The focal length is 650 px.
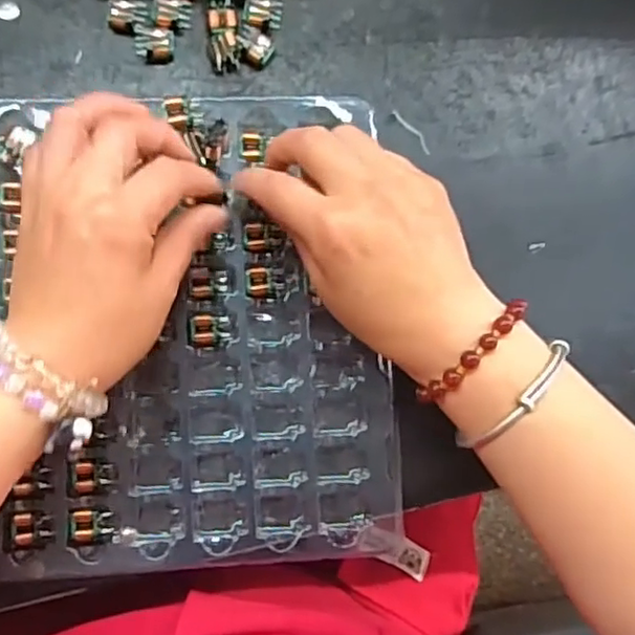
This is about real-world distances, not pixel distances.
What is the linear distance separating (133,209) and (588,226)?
0.26 metres

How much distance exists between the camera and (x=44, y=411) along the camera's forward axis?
0.798 feet

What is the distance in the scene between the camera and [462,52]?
1.269ft

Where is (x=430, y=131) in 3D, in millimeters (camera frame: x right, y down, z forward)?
(59, -100, 377)

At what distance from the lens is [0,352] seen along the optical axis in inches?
9.66

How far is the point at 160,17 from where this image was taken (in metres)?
0.35

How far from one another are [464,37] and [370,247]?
180mm

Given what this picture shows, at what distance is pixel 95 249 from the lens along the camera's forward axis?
24.5 centimetres

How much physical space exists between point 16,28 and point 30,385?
0.691ft

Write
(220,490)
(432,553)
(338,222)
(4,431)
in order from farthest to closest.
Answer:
(432,553), (220,490), (338,222), (4,431)

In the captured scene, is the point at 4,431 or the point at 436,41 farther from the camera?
the point at 436,41

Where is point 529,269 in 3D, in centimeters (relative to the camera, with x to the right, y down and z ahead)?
(11.5, -2.4, 37.9)

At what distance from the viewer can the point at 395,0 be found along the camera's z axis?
1.261 ft

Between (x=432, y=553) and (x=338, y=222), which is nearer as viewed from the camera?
(x=338, y=222)

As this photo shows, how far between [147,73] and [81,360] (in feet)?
0.59

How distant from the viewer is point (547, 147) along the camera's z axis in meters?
0.39

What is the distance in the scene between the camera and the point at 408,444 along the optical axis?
0.34 meters

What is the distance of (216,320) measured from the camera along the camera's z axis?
334mm

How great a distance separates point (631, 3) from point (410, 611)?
40.7cm

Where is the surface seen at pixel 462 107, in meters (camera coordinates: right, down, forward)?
(0.078, -0.115, 0.384)

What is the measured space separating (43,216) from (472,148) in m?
0.24

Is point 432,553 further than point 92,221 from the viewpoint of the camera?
Yes

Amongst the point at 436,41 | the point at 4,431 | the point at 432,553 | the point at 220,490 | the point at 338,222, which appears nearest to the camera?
the point at 4,431
